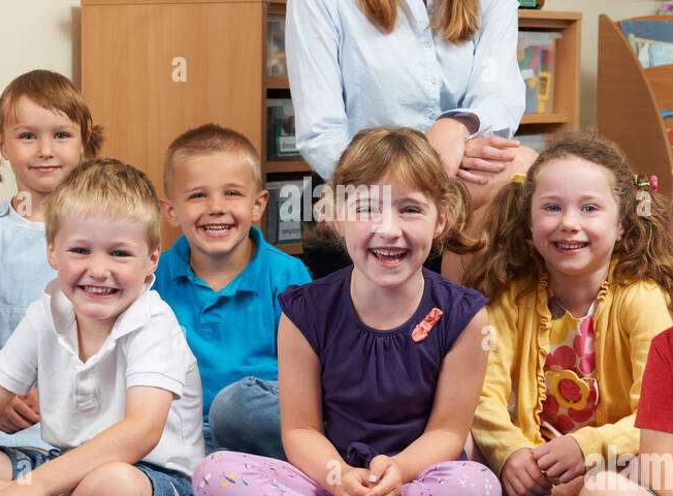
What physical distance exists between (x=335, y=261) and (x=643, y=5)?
7.46 feet

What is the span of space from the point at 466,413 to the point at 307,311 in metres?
0.25

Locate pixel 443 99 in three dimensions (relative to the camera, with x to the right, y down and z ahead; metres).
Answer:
(0.19, -0.27, 2.32)

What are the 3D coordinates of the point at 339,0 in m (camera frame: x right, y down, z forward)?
(0.00, -0.43, 2.23)

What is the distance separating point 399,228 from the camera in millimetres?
1627

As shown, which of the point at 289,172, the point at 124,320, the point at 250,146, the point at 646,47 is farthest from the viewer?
the point at 646,47

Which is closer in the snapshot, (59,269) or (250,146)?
(59,269)

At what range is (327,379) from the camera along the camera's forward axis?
1.68 meters

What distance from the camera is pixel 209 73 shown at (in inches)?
93.8

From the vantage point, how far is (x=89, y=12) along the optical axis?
254cm

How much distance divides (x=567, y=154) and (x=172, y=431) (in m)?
0.68

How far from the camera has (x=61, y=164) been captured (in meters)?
2.13

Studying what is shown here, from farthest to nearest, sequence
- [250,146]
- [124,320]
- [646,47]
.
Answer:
[646,47], [250,146], [124,320]

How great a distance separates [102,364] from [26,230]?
1.76ft

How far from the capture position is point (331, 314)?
167cm

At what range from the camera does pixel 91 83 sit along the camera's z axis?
2550mm

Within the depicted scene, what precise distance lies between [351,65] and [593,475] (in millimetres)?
953

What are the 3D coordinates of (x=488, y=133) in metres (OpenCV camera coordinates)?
(0.27, -0.20, 2.24)

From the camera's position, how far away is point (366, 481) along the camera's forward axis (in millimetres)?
1517

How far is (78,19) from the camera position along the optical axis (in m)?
2.60

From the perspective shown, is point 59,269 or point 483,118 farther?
point 483,118

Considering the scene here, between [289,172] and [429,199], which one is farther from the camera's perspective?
[289,172]

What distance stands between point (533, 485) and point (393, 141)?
50 cm
